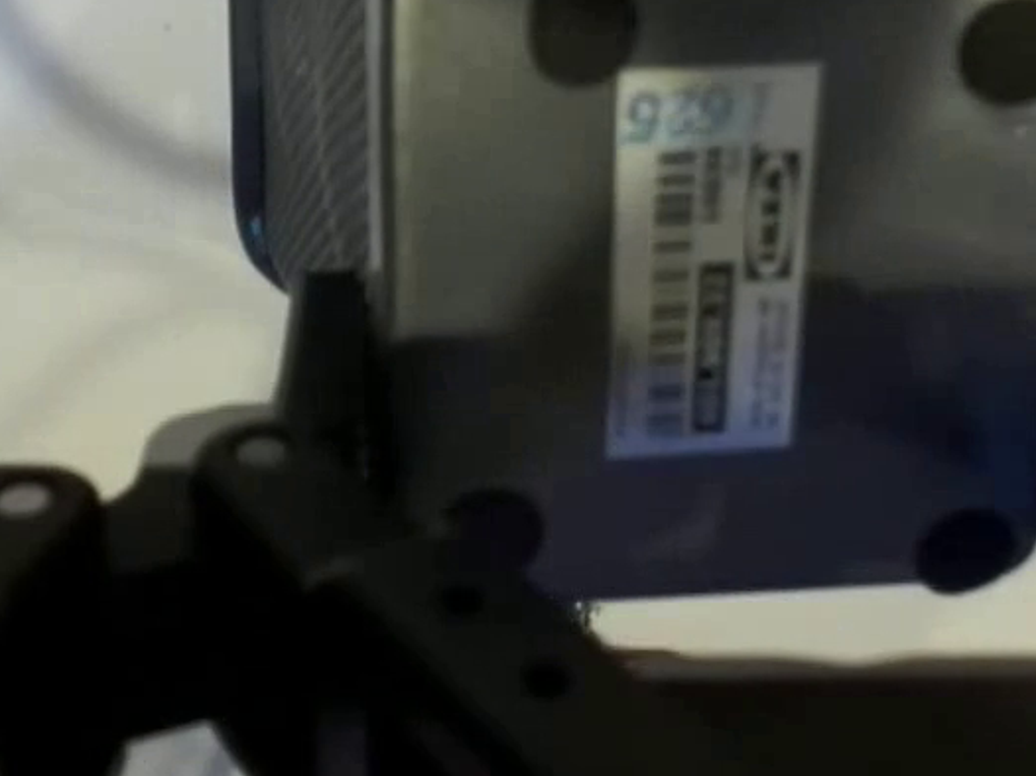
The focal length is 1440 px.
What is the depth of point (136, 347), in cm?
25.6
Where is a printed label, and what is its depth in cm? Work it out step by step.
Location: (715, 125)
Edges: (614, 259), (805, 264)
Apparent size = √((805 - 614)² + (264 - 259)²) = 191 px
Actual size ≈ 1.8 cm
Depth = focal length · actual size / apparent size = 1440 · 1.8 / 191 = 13.6 cm
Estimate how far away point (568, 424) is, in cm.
14.0
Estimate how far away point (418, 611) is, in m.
0.092
